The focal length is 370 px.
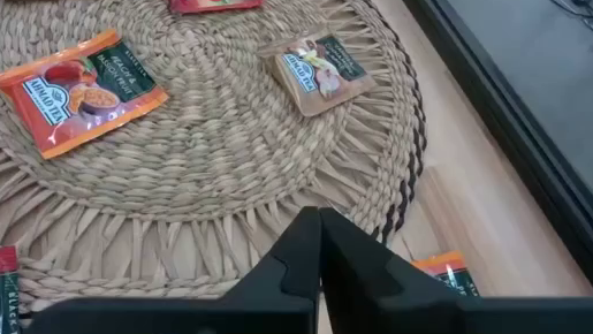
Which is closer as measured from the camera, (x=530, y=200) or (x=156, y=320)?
(x=156, y=320)

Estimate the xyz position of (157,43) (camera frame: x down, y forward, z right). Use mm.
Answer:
(-84, 246, -95)

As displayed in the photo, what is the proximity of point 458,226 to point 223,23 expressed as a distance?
21.9 centimetres

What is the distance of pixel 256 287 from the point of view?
0.203 ft

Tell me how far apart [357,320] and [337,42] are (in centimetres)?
25.9

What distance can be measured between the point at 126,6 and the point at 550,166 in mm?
336

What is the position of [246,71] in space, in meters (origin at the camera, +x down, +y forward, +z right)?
(-0.066, 0.258, -0.035)

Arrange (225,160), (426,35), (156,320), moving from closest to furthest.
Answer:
1. (156,320)
2. (225,160)
3. (426,35)

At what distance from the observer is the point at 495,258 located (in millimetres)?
252

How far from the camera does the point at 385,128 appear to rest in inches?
10.68

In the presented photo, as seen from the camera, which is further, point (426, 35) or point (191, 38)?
point (426, 35)

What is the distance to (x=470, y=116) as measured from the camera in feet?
1.020

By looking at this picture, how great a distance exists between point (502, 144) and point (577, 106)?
6.836 ft

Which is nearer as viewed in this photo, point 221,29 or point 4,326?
point 4,326

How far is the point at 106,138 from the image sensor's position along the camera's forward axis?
0.206 m

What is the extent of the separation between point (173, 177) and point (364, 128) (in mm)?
134

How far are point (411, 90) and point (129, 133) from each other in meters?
0.209

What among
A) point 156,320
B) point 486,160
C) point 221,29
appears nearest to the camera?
point 156,320

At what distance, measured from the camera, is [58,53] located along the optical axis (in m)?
0.217

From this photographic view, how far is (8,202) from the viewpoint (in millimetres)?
179

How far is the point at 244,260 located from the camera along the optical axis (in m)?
0.199

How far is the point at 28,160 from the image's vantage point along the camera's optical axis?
7.46 inches

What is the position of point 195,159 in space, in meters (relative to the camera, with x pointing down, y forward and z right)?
(-0.004, 0.217, -0.059)
